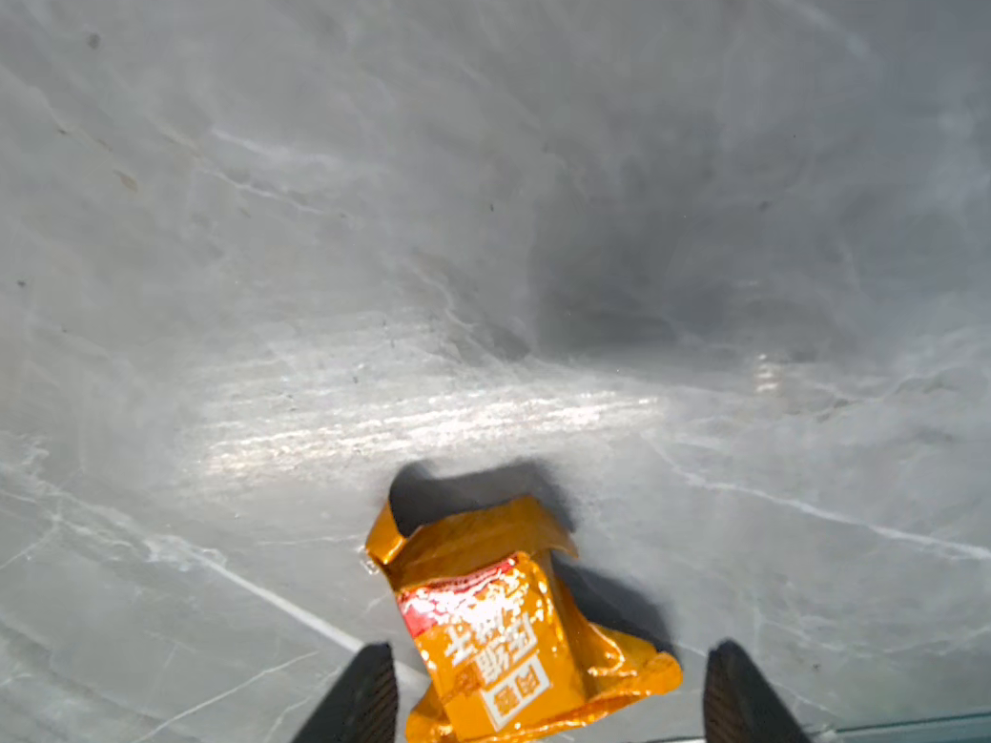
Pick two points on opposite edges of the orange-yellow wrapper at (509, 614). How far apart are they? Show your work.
Actual size ≈ 5.1 cm
Opposite edges: (469, 512), (555, 732)
Apparent size = sqrt((555 - 469)^2 + (732 - 512)^2) = 236 px
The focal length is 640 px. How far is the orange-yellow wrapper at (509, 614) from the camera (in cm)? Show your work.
Depth = focal length * actual size / apparent size = 640 * 5.1 / 236 = 13.8 cm
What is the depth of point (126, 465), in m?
0.151
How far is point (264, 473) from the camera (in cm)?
15.2
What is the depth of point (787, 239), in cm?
13.4
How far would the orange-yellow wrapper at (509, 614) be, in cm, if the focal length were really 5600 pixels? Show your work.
Depth = focal length * actual size / apparent size = 5600 * 5.1 / 236 = 121.0 cm
